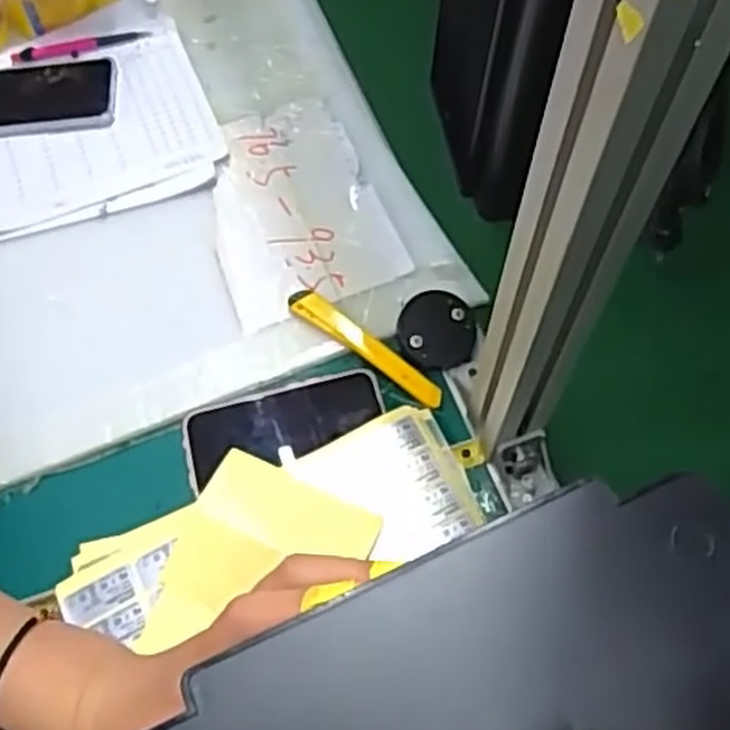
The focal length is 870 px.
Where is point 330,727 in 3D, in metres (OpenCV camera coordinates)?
(-0.009, 0.098, 0.238)

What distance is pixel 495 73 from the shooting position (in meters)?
0.649

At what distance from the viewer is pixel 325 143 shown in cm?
75.4

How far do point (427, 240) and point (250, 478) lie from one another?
23.9 centimetres

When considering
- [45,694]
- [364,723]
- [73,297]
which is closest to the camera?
[364,723]

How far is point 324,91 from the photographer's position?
2.563ft

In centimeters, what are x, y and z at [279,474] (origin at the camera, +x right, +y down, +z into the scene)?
(-6.1, 7.8, 62.0)

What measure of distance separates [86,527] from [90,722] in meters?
0.287

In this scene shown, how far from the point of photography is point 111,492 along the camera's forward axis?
630mm

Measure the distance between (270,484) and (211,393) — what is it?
0.290 feet

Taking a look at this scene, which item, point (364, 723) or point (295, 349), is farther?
point (295, 349)

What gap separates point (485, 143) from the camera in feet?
2.320

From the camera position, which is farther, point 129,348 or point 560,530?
point 129,348

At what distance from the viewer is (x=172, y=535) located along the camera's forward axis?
23.72 inches

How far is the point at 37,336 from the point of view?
68.3 centimetres

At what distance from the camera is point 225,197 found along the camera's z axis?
72.8 cm

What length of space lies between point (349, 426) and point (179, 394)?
132mm

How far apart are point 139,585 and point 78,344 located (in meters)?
0.204

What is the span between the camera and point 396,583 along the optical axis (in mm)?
249

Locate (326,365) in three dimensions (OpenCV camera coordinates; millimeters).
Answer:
(-30, 0, 660)

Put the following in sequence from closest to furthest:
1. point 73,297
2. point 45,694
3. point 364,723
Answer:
1. point 364,723
2. point 45,694
3. point 73,297

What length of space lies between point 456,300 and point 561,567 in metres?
0.431

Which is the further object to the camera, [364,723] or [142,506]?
[142,506]
